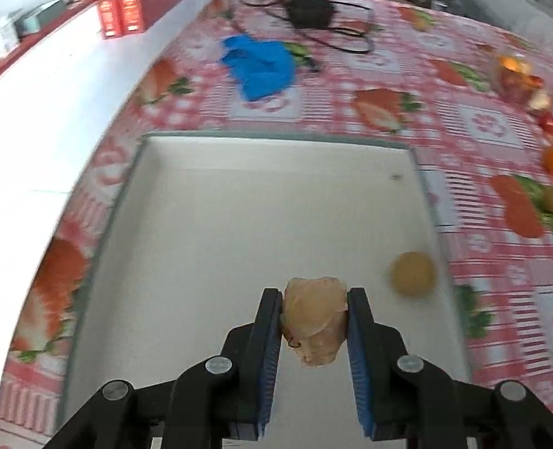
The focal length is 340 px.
Of pixel column 34, row 165 and pixel column 457, row 321, which one is farther from the camera? Use a full sentence.
Of pixel column 457, row 321 and pixel column 34, row 165, the one farther from the camera is pixel column 34, row 165.

Depth of pixel column 521, row 358 from the viewer? Round it. Use a full sentence.
Looking through the camera, pixel column 521, row 358 is about 17 cm away.

What's the distance to pixel column 402, row 31 from the camera position? Round it. Use a full sentence.
Judging by eye, pixel column 402, row 31 is 48 cm from the camera.

i need the depth for pixel column 164, row 265
Round it. Use a full sentence.
Pixel column 164, row 265 has a depth from the camera of 22 cm.

Is pixel column 160, row 126 more in the foreground than pixel column 438, row 399? Yes or no?
no

Between pixel column 438, row 399 and pixel column 402, row 31, what's the distance? Round it. Use a full sentence.
Pixel column 438, row 399 and pixel column 402, row 31 sit about 58 cm from each other.

